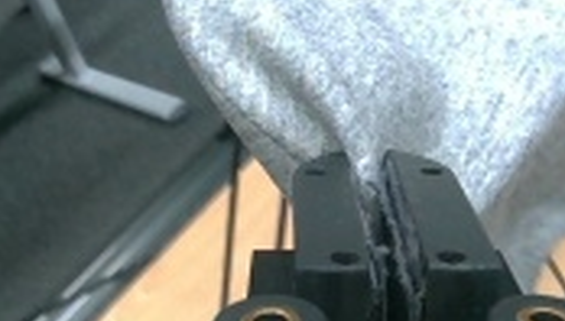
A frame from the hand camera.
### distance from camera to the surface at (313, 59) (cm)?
12.8

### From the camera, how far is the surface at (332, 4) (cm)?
14.7

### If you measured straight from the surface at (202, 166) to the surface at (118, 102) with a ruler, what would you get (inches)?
14.6

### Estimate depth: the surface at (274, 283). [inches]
3.8

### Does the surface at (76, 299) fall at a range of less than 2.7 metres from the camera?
yes

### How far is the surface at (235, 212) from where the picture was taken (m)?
0.510

